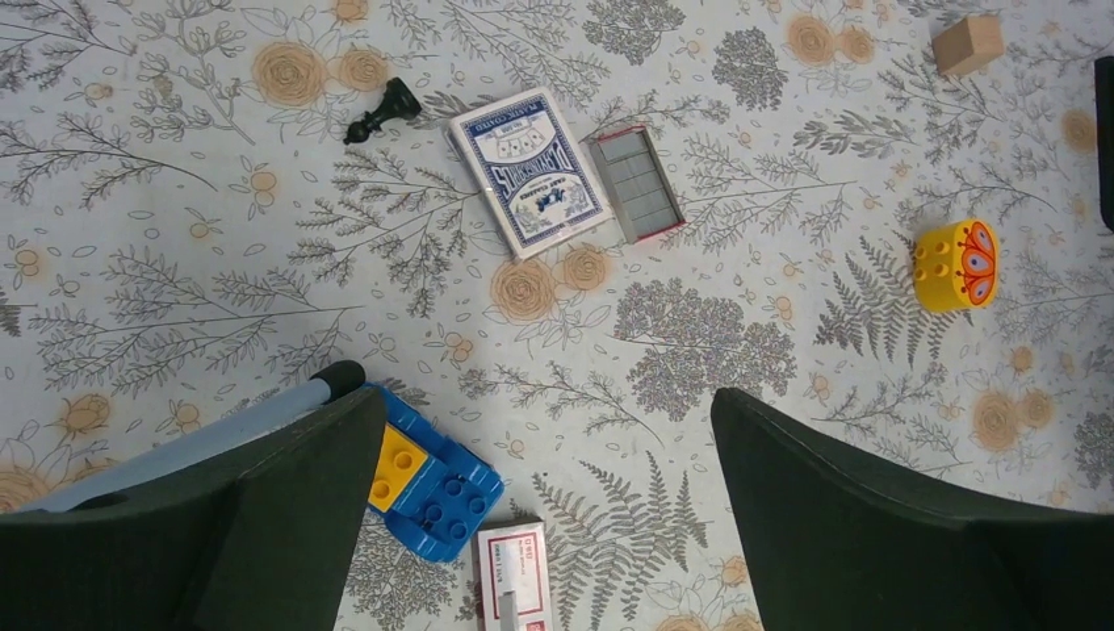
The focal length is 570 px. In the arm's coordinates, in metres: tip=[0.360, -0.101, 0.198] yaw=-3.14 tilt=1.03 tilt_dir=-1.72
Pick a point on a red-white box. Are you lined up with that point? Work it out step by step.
Red-white box: pixel (512, 544)
Going straight down, the gripper lands at: (476, 397)
Gap right in the picture: about 0.020 m
Gap up in the picture: about -0.080 m
Picture right, in the arm's axes = (cos(yaw), sin(yaw)) = (cos(-3.14), sin(-3.14)) = (-1.000, -0.002)
Picture up, in the arm's axes = (-sin(yaw), cos(yaw)) = (0.002, -1.000)
Move = gap right * picture right + gap up * picture up = 0.020 * (-1.000, -0.002) + (-0.080) * (0.002, -1.000) = (-0.020, 0.080) m
Goal = tip + move = (0.360, -0.101) + (-0.020, 0.080) = (0.340, -0.021) m
Distance to move = sqrt((-0.020)^2 + 0.080^2) = 0.082 m
Lined up (within 0.02 m)? 0.082 >= 0.02, so no
